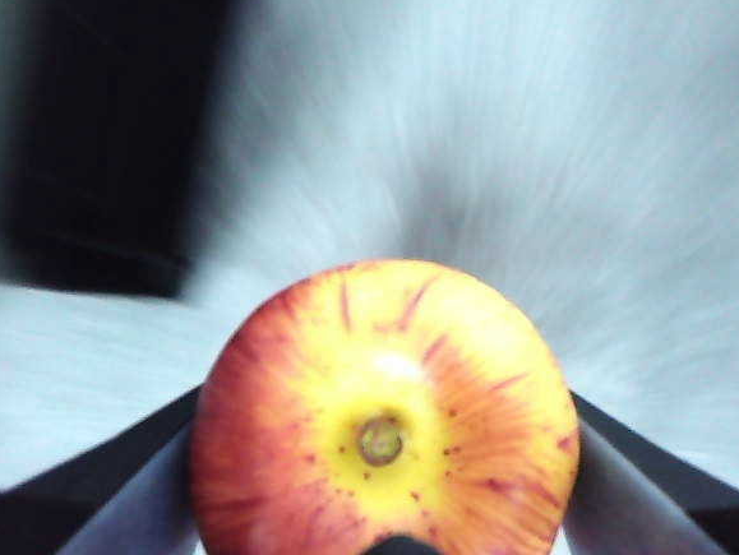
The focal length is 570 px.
> What's the camera depth reading for the apple at <383, 426>?
It's roughly 0.083 metres from the lens.
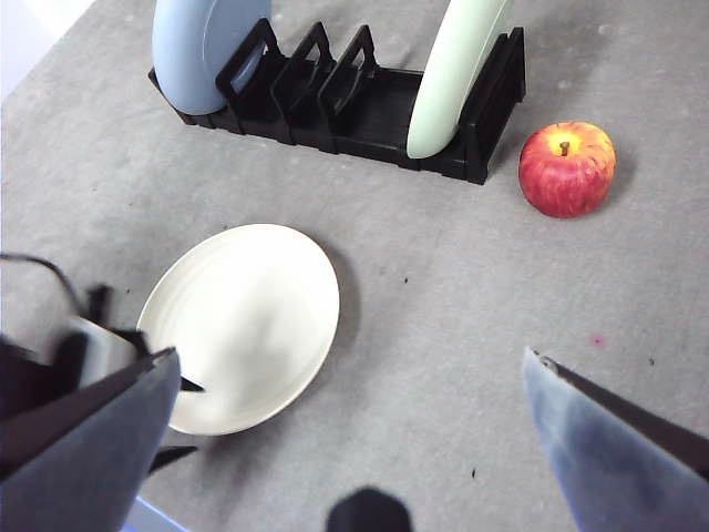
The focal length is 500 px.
> What's the camera depth reading for the blue plate at <205, 50>?
It's roughly 0.489 metres from the lens.
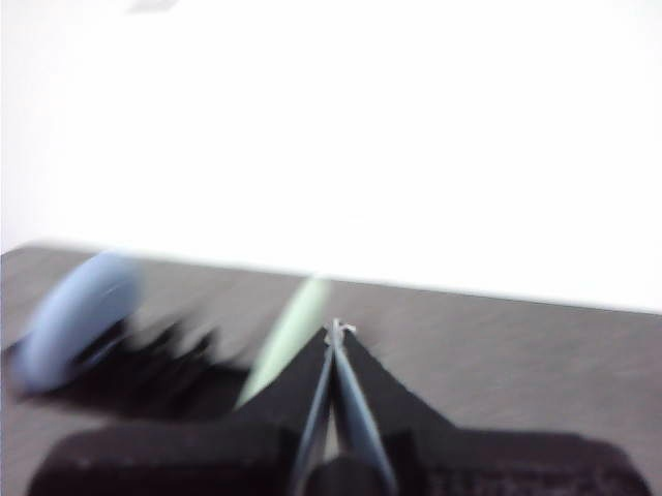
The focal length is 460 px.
> What's the camera depth reading for point <44, 61>?
It's roughly 0.853 metres from the lens.
